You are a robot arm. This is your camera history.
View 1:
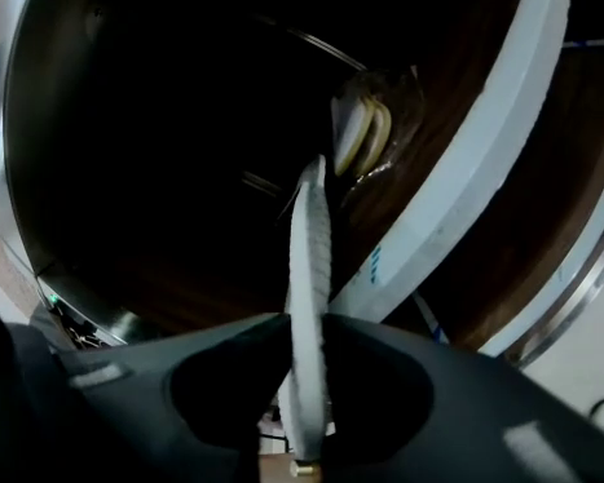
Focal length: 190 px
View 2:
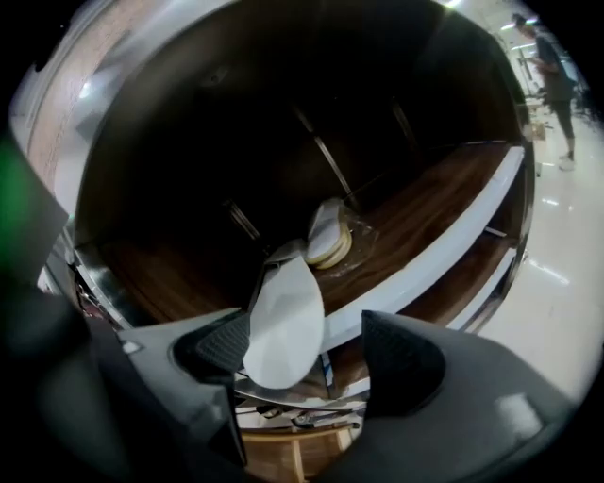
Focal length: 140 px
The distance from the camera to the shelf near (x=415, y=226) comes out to 6.3 in.
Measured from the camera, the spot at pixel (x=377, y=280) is 5.6 in away.
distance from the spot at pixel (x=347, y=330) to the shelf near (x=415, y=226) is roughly 6.1 in
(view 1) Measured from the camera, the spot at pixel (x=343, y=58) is 12.0 in away.
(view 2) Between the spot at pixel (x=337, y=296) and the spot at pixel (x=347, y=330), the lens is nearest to the spot at pixel (x=347, y=330).
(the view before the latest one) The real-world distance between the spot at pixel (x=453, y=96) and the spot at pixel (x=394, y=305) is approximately 5.4 in.
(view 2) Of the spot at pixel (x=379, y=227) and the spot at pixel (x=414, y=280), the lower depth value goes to the spot at pixel (x=414, y=280).
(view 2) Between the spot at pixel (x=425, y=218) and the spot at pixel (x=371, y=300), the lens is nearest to the spot at pixel (x=371, y=300).
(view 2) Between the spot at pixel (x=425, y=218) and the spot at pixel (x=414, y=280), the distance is 3.8 in.
